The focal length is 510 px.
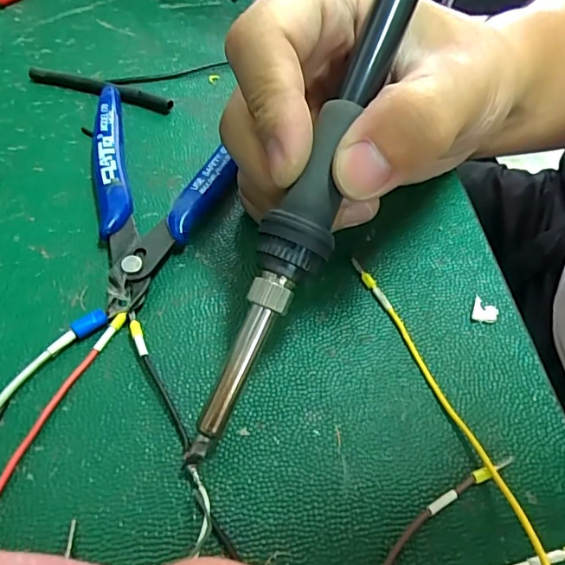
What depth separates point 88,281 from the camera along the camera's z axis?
0.617 feet

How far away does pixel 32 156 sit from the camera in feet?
0.73

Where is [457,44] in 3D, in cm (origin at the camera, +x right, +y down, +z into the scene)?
(5.5, -7.4, 16.1)

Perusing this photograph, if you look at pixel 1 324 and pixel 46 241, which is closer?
pixel 1 324

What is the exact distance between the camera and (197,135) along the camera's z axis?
0.24 m

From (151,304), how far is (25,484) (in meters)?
0.07

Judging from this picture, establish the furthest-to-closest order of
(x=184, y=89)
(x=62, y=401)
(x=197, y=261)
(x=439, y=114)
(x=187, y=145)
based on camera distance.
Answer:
(x=184, y=89), (x=187, y=145), (x=197, y=261), (x=62, y=401), (x=439, y=114)

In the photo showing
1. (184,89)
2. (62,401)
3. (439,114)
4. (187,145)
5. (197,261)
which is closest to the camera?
(439,114)

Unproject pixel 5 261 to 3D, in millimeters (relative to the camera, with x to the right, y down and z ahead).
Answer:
(-105, -8, 191)

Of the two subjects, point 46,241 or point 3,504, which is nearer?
point 3,504

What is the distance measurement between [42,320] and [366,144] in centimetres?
12.5

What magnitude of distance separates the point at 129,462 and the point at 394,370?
92 millimetres

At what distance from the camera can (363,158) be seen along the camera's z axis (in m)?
0.14

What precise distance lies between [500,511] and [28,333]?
0.16 m

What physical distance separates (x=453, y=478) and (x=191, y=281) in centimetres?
11.1

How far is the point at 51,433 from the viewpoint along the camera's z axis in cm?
15.5

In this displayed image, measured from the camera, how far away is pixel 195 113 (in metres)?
0.25

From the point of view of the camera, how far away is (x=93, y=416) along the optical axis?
160 mm

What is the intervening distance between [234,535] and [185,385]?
0.05 metres

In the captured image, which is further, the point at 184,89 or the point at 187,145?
the point at 184,89

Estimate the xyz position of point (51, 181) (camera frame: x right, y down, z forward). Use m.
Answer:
(-0.099, -0.043, 0.216)

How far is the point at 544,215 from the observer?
442 millimetres

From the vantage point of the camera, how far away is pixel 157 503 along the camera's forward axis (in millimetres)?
146
